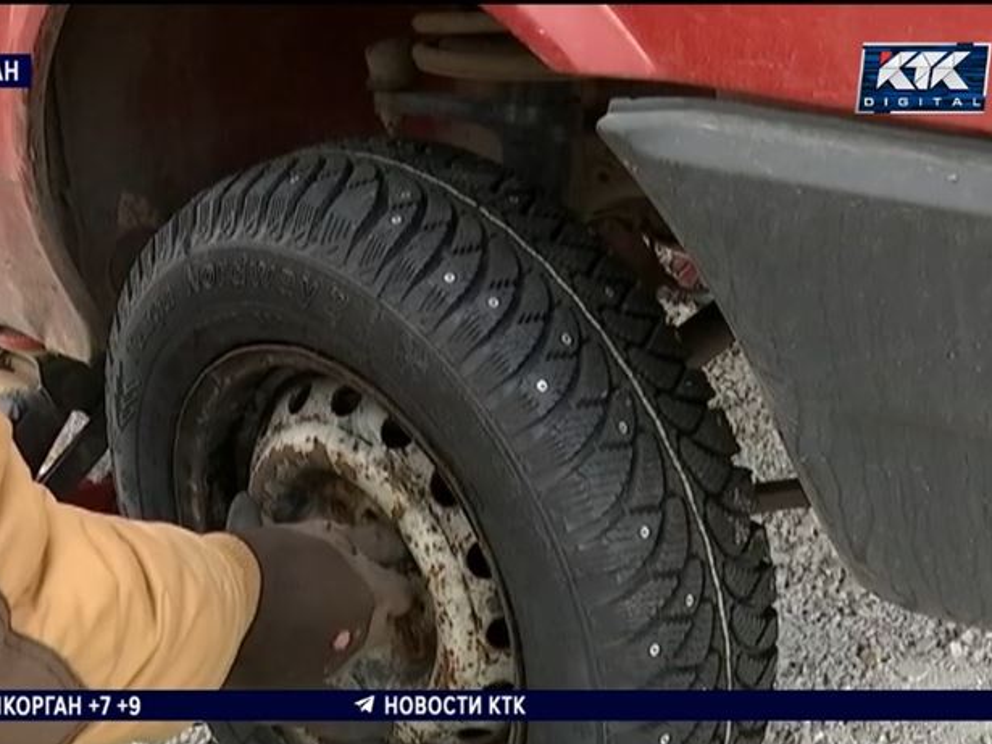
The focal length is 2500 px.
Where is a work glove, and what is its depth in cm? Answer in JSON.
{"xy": [315, 597], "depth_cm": 184.9}
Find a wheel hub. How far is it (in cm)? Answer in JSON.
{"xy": [405, 536], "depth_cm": 187.4}
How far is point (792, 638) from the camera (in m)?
2.287
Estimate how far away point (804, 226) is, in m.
1.491
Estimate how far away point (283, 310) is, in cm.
183.0
